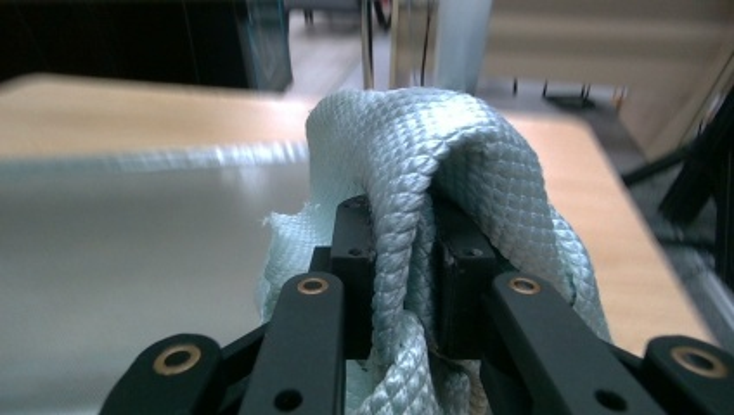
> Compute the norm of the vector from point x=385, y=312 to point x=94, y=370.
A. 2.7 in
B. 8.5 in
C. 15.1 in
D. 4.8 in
B.
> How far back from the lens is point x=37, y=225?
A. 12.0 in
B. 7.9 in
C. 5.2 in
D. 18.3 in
A.
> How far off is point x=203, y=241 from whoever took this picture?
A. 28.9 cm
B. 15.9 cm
A.
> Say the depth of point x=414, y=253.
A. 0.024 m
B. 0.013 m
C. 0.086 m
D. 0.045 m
C.
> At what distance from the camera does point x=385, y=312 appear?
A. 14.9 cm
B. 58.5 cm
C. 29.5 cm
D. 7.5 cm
D.
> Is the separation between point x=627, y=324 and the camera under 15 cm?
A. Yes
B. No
B.
